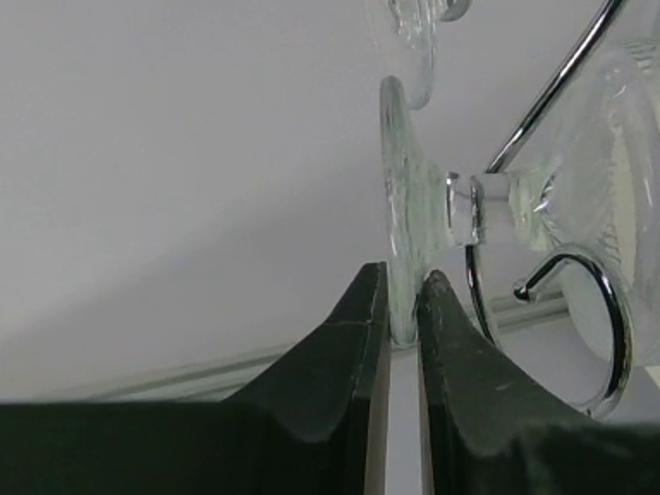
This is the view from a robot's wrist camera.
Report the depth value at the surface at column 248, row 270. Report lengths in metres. 0.670 metres
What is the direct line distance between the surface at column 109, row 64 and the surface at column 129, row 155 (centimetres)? 8.1 centimetres
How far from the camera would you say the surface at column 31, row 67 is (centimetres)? 48.8 centimetres
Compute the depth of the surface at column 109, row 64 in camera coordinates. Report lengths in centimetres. 49.8 centimetres
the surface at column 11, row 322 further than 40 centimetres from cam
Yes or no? Yes
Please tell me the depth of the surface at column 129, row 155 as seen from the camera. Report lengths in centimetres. 55.4 centimetres
